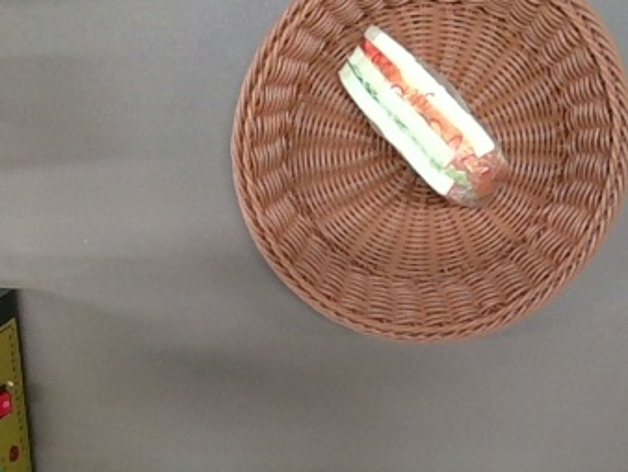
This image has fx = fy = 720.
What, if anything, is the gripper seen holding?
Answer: Nothing that can be seen
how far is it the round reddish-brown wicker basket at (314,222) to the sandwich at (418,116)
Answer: around 14.5 centimetres
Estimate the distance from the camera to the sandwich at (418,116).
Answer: around 49.1 centimetres
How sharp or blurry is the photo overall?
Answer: The photo is somewhat soft and low in resolution, but the main objects are still recognizable.
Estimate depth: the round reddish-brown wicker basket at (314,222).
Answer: around 59.8 centimetres
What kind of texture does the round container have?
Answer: It has a woven, wicker-like texture with strands radiating out from the center.
